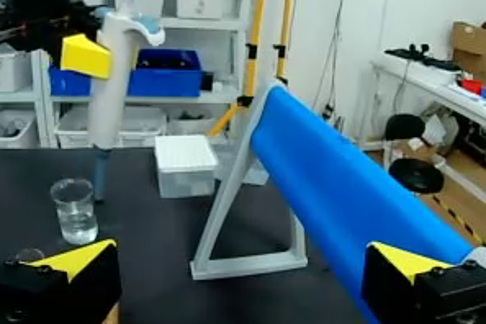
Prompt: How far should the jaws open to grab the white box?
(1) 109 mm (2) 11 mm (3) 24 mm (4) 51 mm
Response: 1

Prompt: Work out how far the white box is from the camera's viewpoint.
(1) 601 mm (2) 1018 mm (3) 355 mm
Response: 1

